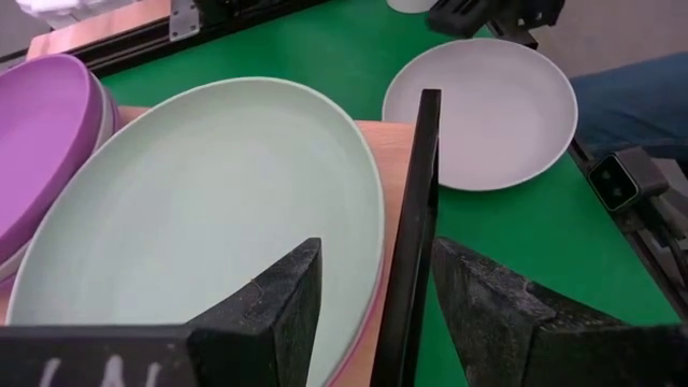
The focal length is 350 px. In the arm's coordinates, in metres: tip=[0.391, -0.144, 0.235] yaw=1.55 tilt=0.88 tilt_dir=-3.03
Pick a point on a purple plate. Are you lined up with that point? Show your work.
Purple plate: at (51, 101)
Going straight down, the gripper lands at: (390, 299)
Error right in the picture: about -0.265 m
Error up in the picture: about 0.168 m
Picture right, in the arm's axes = (cos(yaw), sin(yaw)) = (cos(1.55), sin(1.55)) = (0.021, 1.000)
Picture up, in the arm's axes = (-sin(yaw), cos(yaw)) = (-1.000, 0.021)
Move = error right * picture right + error up * picture up = -0.265 * (0.021, 1.000) + 0.168 * (-1.000, 0.021) = (-0.174, -0.261) m
New position = tip + move = (0.391, -0.144) + (-0.174, -0.261) = (0.217, -0.405) m
Distance to move = sqrt((-0.174)^2 + (-0.261)^2) = 0.314 m
Lined up (within 0.02 m)? 0.314 >= 0.02, so no
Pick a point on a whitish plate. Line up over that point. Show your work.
Whitish plate: at (234, 175)
Going straight down, the gripper lands at: (390, 299)
Error right in the picture: about -0.093 m
Error up in the picture: about 0.082 m
Picture right, in the arm's axes = (cos(yaw), sin(yaw)) = (cos(1.55), sin(1.55)) = (0.021, 1.000)
Picture up, in the arm's axes = (-sin(yaw), cos(yaw)) = (-1.000, 0.021)
Move = error right * picture right + error up * picture up = -0.093 * (0.021, 1.000) + 0.082 * (-1.000, 0.021) = (-0.084, -0.091) m
New position = tip + move = (0.391, -0.144) + (-0.084, -0.091) = (0.307, -0.235) m
Distance to move = sqrt((-0.084)^2 + (-0.091)^2) = 0.124 m
Lined up to begin with (within 0.02 m)? 0.124 >= 0.02, so no
